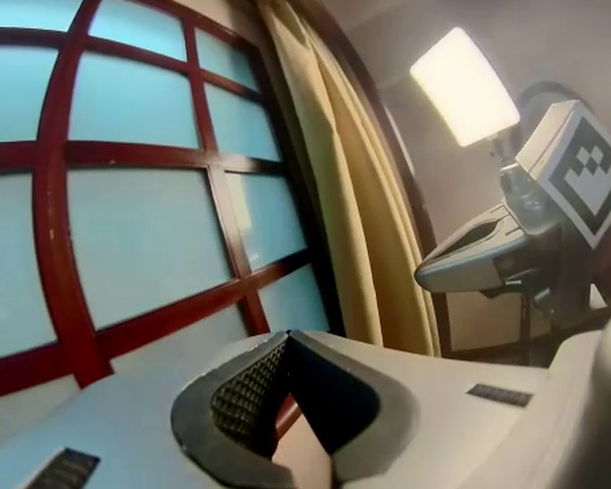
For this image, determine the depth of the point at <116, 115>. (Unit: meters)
Around 0.218 m
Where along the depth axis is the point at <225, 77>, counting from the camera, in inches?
Around 17.0 in
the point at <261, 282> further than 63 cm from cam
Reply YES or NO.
NO
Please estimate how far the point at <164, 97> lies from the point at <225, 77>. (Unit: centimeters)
Around 23.0 cm
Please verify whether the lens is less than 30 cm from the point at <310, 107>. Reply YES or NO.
NO
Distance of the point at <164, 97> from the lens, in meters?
Around 0.292 m
